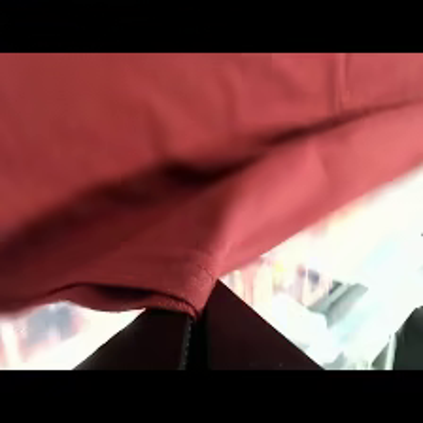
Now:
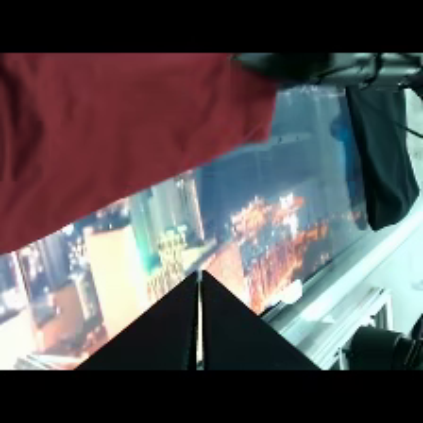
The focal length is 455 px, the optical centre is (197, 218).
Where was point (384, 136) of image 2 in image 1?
out of view
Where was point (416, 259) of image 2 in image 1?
out of view
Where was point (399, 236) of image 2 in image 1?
out of view
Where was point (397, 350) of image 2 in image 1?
out of view
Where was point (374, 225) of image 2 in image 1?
out of view
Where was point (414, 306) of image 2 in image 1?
out of view
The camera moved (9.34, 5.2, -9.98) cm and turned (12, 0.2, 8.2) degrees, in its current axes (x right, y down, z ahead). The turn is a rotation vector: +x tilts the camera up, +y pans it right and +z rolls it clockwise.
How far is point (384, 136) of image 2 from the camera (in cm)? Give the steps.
Match in image 1: out of view, so can't triangulate
Depth by eye ~ 83.6 cm
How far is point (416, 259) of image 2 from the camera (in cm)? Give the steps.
Match in image 1: out of view, so can't triangulate
Depth by eye ~ 109.2 cm
